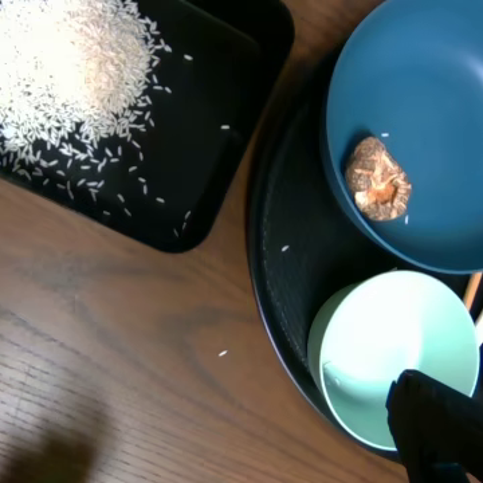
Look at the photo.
Which way is the shallow black rectangular tray at [231, 32] from the fingertips, left or right, and how far? Reply in plain English. -> 1.3 inches right to line up with the shallow black rectangular tray at [231, 32].
How far away along the pointing direction is the round black tray at [311, 255] from the gripper fingertips? Answer in a sentence. -> The round black tray at [311, 255] is 8.7 inches ahead.
How much does the wrist need to advance for the fingertips to be even with the large dark blue bowl at [452, 78]? Tell me briefly. -> Roughly 11.7 inches.
